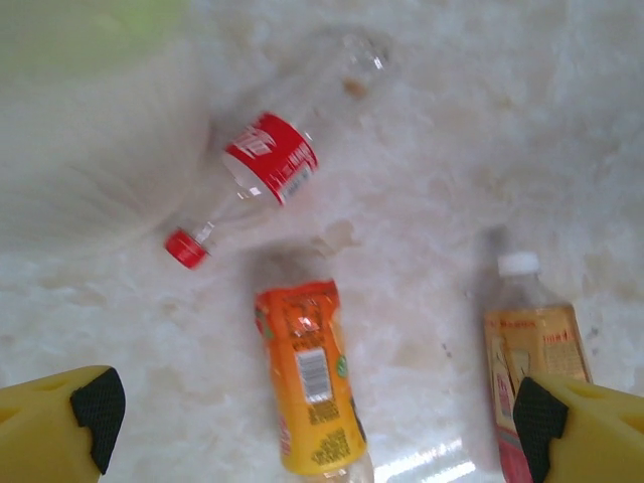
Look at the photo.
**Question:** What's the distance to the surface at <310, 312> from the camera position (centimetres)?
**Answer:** 26.7 centimetres, roughly.

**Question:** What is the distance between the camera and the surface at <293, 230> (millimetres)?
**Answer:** The camera is 339 millimetres from the surface at <293, 230>.

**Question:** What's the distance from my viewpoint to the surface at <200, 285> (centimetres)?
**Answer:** About 32.3 centimetres.

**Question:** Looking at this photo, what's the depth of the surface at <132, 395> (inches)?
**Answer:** The camera is 11.9 inches from the surface at <132, 395>.

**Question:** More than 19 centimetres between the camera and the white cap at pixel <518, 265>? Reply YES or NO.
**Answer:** YES

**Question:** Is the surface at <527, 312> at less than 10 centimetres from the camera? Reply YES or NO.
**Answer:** NO

